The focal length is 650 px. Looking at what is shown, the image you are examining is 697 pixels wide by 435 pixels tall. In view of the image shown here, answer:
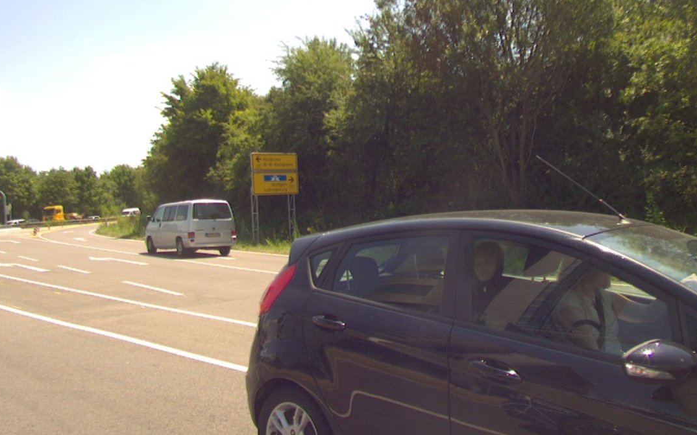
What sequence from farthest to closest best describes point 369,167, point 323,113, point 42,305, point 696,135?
point 369,167, point 323,113, point 696,135, point 42,305

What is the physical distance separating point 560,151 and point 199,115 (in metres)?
25.7

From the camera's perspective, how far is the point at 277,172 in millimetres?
28983

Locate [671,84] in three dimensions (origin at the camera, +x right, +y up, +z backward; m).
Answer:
(10.12, 4.04, -19.94)

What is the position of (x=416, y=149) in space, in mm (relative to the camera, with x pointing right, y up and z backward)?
(2559, 2492, -24082)

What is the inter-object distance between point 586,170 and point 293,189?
531 inches

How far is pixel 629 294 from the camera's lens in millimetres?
3549

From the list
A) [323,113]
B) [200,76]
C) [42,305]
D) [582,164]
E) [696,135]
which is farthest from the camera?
[200,76]

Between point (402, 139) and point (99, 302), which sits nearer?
point (99, 302)

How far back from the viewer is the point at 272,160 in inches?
1139

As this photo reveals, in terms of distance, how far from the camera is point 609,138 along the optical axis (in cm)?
2029

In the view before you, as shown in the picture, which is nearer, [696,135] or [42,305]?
[42,305]

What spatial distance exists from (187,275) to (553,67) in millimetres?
15034

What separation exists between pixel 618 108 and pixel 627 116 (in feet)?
5.07

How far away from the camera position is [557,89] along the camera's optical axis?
23.1 m

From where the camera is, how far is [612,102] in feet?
71.2

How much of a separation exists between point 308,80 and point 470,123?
12.6 m

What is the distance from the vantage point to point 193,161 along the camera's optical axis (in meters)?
46.4

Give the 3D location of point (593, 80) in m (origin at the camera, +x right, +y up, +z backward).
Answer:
(8.80, 4.78, -22.93)

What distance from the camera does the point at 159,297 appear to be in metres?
11.5

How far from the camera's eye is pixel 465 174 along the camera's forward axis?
25243 millimetres

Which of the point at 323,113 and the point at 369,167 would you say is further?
the point at 369,167

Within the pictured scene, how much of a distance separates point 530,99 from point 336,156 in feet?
33.9
